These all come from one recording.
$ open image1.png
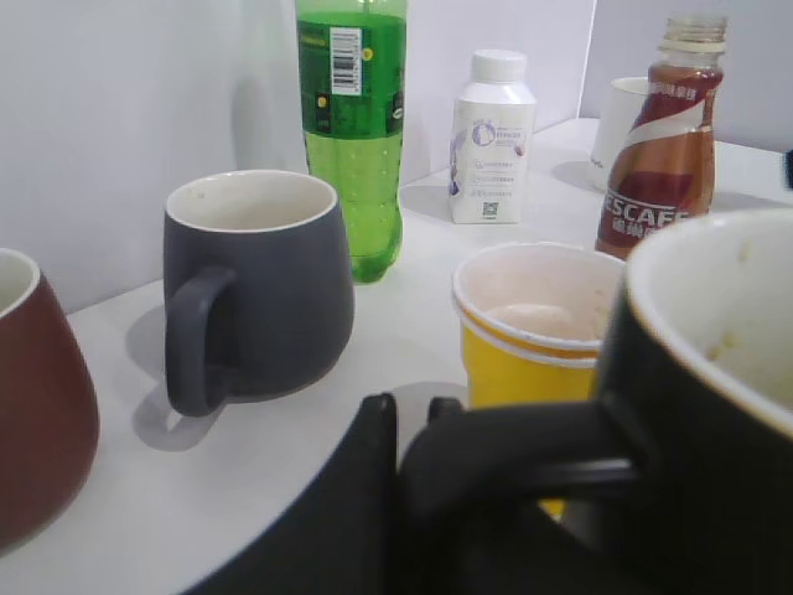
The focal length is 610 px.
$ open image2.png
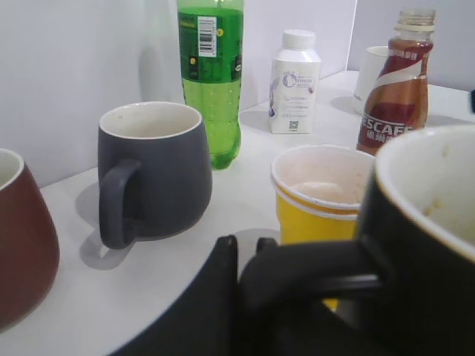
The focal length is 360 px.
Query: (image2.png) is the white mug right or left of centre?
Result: Right.
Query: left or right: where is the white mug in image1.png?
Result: Right.
